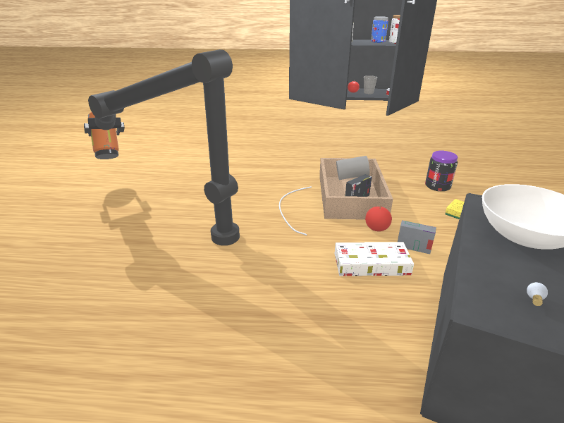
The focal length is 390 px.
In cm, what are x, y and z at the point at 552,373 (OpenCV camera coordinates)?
(35.7, 21.4, 51.0)

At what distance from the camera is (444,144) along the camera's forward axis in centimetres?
173.5

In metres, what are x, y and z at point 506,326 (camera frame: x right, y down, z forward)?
(0.309, 0.159, 0.532)

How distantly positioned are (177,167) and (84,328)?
816 mm

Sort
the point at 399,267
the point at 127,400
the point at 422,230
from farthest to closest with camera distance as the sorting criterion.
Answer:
1. the point at 422,230
2. the point at 399,267
3. the point at 127,400

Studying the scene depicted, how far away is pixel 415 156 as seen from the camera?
1612 mm

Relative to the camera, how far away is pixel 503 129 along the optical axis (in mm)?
1905

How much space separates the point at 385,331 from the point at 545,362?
13.31 inches

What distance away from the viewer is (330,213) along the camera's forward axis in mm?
1186

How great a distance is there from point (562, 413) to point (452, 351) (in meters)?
0.16

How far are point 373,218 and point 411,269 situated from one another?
0.20 meters

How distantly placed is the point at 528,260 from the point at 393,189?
726mm

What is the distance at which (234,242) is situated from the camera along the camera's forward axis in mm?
1079

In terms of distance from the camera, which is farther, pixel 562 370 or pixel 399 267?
pixel 399 267

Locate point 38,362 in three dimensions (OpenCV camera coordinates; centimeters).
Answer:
(-47.3, 29.2, 75.0)

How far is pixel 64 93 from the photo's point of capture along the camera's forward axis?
2.48 meters

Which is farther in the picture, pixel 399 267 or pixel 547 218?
pixel 399 267

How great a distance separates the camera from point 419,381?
715 mm

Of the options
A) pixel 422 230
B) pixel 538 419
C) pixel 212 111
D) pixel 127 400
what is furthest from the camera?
pixel 422 230

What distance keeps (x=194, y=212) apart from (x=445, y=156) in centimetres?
85.5

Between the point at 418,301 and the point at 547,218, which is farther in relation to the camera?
the point at 418,301

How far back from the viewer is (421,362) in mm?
750

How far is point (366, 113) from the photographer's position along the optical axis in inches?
83.45
